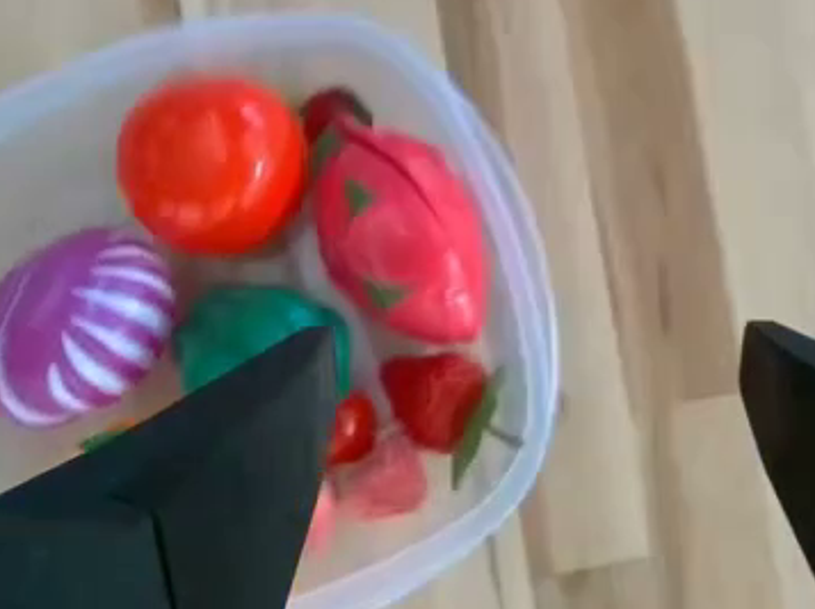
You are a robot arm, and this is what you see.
Q: Which way, left or right, should the red tomato seen at (213,144) be dragged across the image to reach the small strawberry seen at (441,386)?
A: Right
Q: In this photo, with respect to the red tomato seen at (213,144), does the purple striped onion appear left or right?
A: Left
Q: With fingertips that can travel 30 centimetres in a straight line, would the gripper manage to reach the green toy pepper? True or false?
A: True
Q: Toward the red tomato seen at (213,144) in the image: is the green toy pepper moved up or down?
A: Up
Q: If you start at the red tomato seen at (213,144) and move toward the purple striped onion in the picture, do you go down or up?
A: Down
